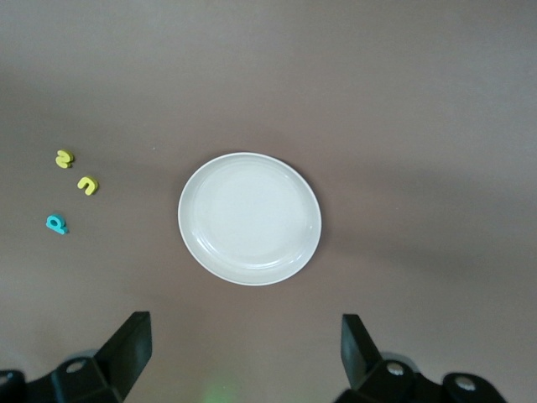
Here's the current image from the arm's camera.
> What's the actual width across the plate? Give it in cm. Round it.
20 centimeters
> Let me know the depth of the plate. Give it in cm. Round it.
46 centimeters
